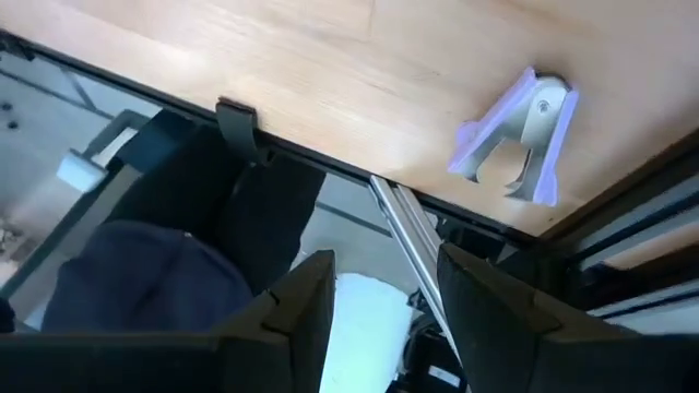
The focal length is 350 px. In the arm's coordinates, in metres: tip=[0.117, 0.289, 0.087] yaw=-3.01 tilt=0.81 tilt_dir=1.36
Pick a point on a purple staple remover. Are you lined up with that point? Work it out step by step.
Purple staple remover: pixel (528, 118)
Spot straight below the gripper: (448, 60)
Error right in the image ~ 0.039 m
Error up in the image ~ -0.011 m
Image right, in the arm's axes = (cos(yaw), sin(yaw)) = (cos(-3.01), sin(-3.01)) = (-0.991, -0.131)
Image up, in the arm's axes = (-sin(yaw), cos(yaw)) = (0.131, -0.991)
Move = error right * image right + error up * image up = 0.039 * (-0.991, -0.131) + (-0.011) * (0.131, -0.991) = (-0.040, 0.006) m
Goal = tip + move = (0.117, 0.289) + (-0.040, 0.006) = (0.077, 0.295) m
Length of the move = sqrt((-0.040)**2 + 0.006**2) = 0.040 m
Lined up (within 0.02 m)? 0.040 >= 0.02, so no
